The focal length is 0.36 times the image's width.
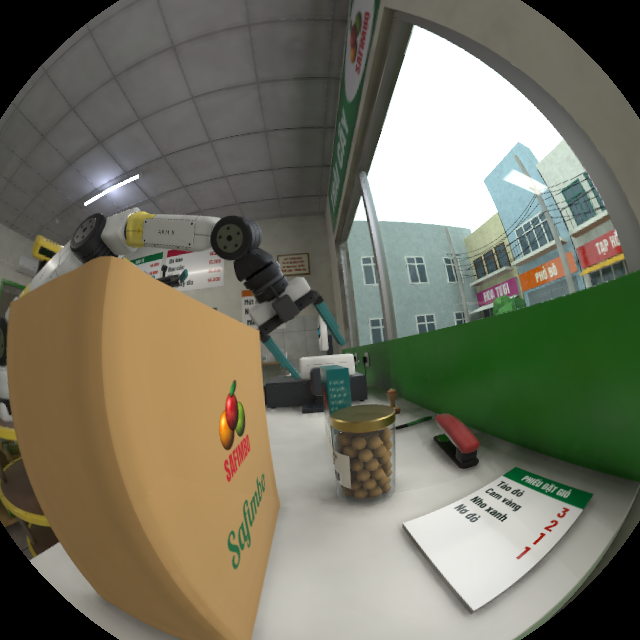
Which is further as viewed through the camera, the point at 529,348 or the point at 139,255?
the point at 139,255

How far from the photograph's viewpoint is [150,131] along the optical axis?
1.25 metres

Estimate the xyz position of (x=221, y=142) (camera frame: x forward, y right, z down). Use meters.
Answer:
(1.729, -1.039, -1.872)

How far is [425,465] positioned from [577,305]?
13.16 inches

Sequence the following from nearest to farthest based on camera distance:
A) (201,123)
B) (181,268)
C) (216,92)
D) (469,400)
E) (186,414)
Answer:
(186,414), (469,400), (216,92), (201,123), (181,268)

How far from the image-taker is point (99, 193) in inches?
65.01

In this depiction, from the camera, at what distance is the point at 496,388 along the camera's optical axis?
328mm

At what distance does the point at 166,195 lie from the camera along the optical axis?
2.29 m

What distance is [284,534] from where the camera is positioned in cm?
17.2

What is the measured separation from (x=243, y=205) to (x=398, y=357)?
3.12 meters

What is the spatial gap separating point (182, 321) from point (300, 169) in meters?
2.92

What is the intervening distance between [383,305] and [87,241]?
4.332 ft

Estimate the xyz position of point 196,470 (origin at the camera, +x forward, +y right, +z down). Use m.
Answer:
(0.083, -0.060, 0.074)

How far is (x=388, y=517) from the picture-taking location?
7.41 inches

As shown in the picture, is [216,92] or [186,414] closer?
[186,414]

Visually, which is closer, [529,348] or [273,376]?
[529,348]

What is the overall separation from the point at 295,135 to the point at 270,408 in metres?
2.48

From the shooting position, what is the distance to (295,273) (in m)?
3.22

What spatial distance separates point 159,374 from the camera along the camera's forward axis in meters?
0.07

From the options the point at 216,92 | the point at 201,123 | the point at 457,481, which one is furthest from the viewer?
the point at 201,123

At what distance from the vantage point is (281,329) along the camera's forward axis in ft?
10.19

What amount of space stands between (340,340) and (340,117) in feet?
6.75

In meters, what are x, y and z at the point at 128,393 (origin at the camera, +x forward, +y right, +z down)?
(0.052, -0.062, 0.024)
